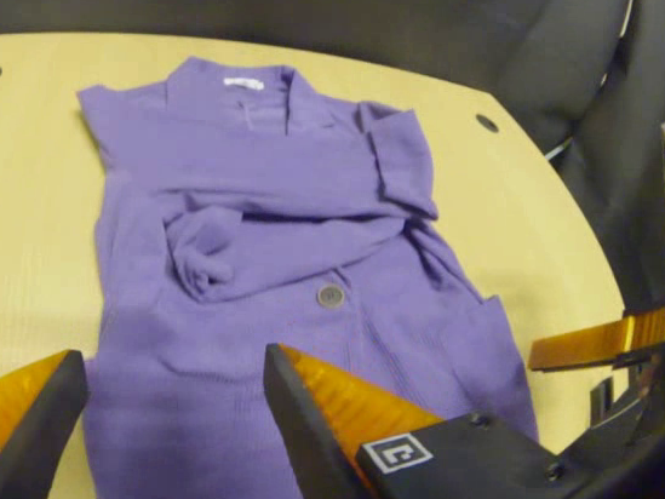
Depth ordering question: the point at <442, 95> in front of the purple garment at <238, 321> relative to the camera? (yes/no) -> no
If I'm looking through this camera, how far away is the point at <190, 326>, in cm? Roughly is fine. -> 26 centimetres
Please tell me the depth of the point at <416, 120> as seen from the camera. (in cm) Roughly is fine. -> 44 centimetres
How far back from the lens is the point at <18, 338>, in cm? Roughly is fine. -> 20 centimetres
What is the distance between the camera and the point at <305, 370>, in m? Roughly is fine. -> 0.14 metres
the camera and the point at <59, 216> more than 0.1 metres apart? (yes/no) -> yes
